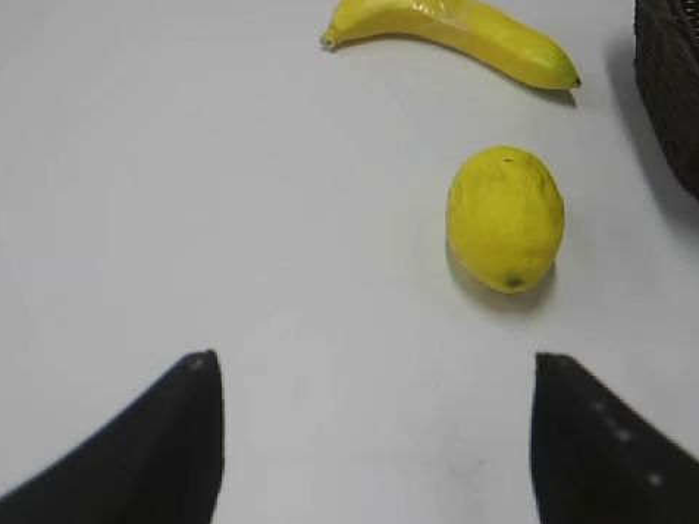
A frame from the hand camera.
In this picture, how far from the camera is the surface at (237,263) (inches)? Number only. 16.4
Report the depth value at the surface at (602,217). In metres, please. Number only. 0.430
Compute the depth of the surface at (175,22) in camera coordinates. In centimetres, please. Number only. 54.7
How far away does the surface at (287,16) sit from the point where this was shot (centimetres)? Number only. 55.1
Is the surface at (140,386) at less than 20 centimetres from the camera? Nope
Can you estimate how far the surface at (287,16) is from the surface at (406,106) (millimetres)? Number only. 135
